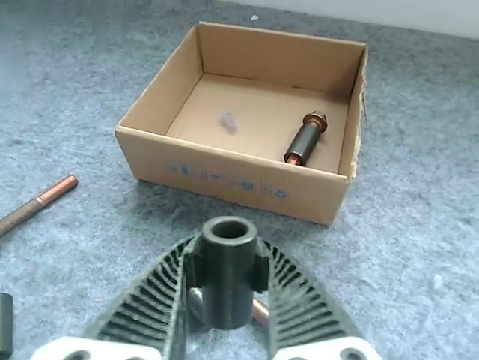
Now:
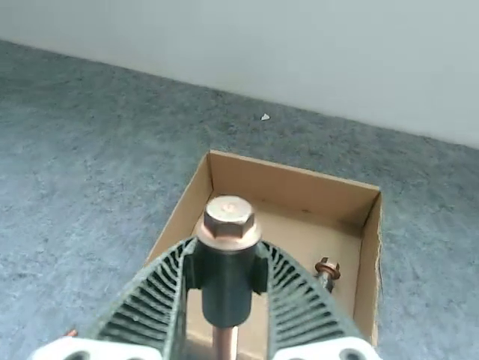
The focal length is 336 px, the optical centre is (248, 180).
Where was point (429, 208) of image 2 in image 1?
[415, 82]
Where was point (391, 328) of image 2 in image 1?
[377, 169]
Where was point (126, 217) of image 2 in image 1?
[119, 96]
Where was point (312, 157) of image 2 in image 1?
hidden
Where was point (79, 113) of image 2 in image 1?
[69, 19]
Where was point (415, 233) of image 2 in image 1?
[401, 101]
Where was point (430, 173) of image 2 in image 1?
[416, 56]
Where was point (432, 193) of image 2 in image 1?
[417, 71]
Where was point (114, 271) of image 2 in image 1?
[109, 136]
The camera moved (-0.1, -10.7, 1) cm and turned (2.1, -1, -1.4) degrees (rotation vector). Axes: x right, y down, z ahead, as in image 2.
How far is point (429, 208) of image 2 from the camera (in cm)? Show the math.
Same point in image 1: (415, 82)
Lens distortion: small
With the camera's turn undone = (415, 82) rotated by (-2.1, 1, 1.4) degrees = (423, 99)
Shift in y = 99 − 208 = -109 px
Pixels from centre = 99 − 180 = -81 px
Depth = (focal length × move down − pixels from centre × move ahead) ÷ shift = (336 × (-10.7) − (-81) × 1) ÷ (-109) = (-3595.2 − (-81)) ÷ (-109) = -3514.2 ÷ (-109) = 32.2 cm
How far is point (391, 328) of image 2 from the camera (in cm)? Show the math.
Same point in image 1: (377, 169)
Lens distortion: small
With the camera's turn undone = (377, 169) rotated by (-2.1, 1, 1.4) degrees = (384, 185)
Shift in y = 185 − 328 = -143 px
Pixels from centre = 185 − 180 = 5 px
Depth = (focal length × move down − pixels from centre × move ahead) ÷ shift = (336 × (-10.7) − 5 × 1) ÷ (-143) = (-3595.2 − 5) ÷ (-143) = -3600.2 ÷ (-143) = 25.2 cm
